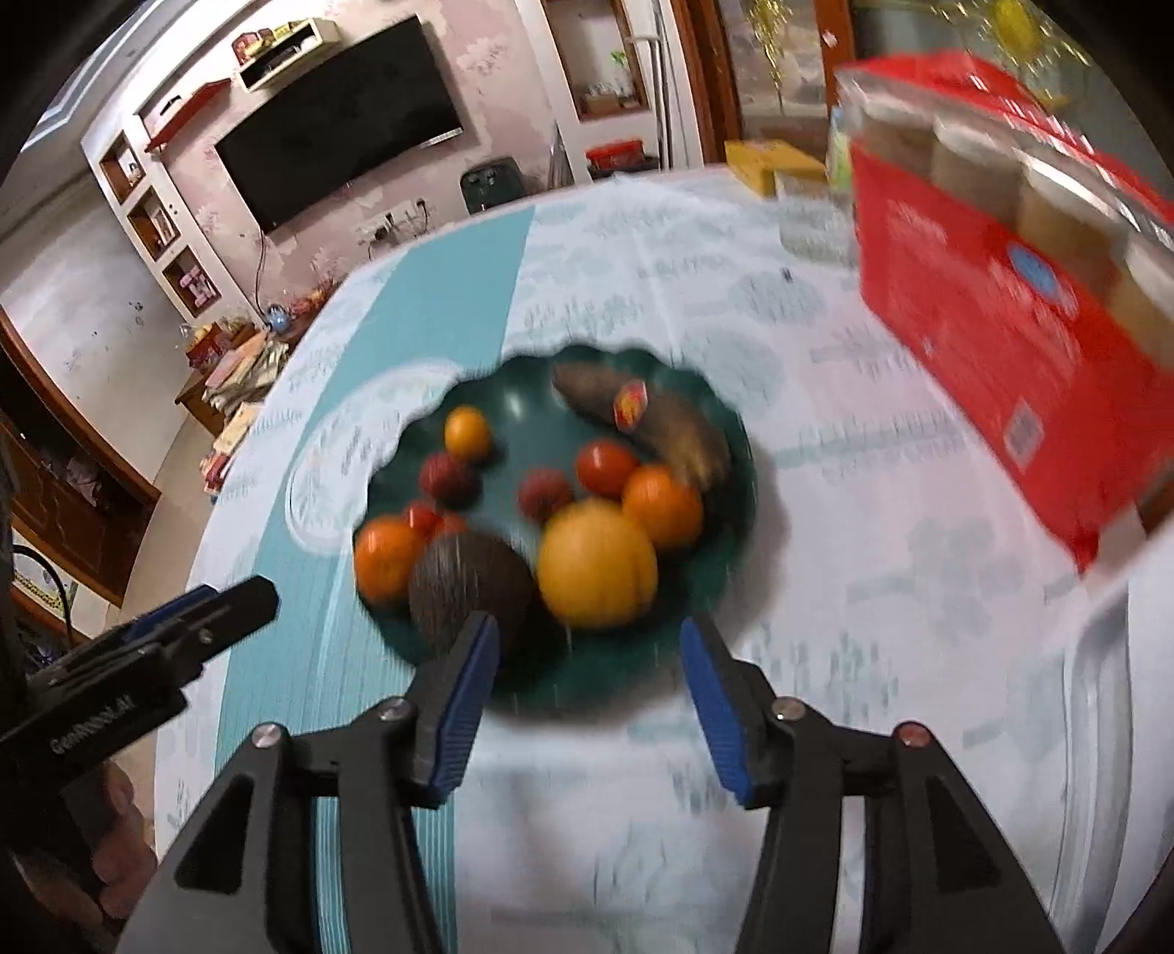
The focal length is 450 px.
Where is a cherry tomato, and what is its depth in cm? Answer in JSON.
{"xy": [605, 465], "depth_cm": 23.1}
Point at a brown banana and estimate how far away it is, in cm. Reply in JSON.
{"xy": [670, 428], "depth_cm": 21.9}
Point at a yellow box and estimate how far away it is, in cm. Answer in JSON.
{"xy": [756, 164], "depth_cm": 44.4}
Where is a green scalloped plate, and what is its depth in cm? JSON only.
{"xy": [556, 667], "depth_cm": 19.8}
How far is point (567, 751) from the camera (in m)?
0.189
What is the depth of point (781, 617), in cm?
20.0
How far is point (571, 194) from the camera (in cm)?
59.8
